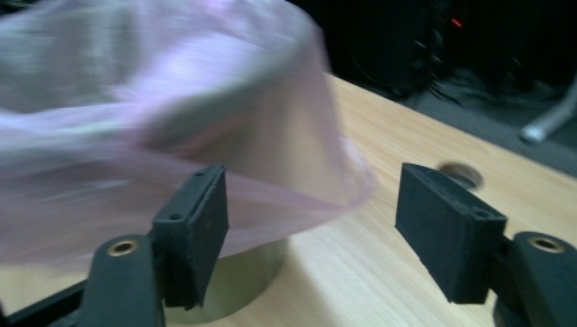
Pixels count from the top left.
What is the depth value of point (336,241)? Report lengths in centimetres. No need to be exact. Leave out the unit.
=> 28
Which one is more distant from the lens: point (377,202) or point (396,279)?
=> point (377,202)
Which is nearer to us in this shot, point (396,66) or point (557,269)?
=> point (557,269)
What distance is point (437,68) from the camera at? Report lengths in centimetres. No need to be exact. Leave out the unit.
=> 181
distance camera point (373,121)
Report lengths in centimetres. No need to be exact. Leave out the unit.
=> 44
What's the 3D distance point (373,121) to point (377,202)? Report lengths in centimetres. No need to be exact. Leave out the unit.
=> 16
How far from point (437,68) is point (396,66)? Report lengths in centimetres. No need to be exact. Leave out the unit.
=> 41
